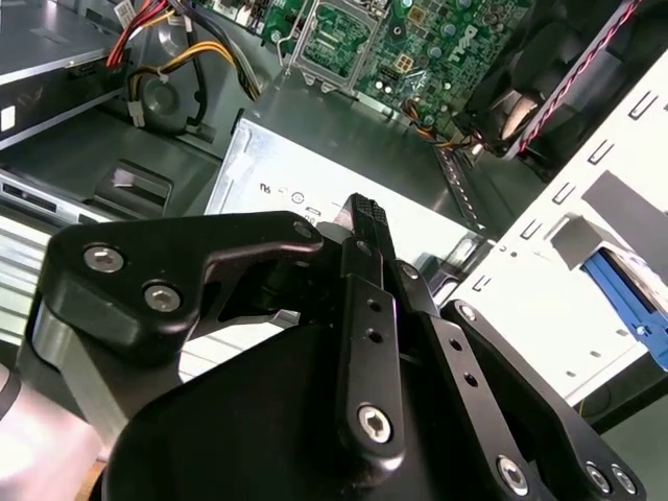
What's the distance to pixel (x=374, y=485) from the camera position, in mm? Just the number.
62
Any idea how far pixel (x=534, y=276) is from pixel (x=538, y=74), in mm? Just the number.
273
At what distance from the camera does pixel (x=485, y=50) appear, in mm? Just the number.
295
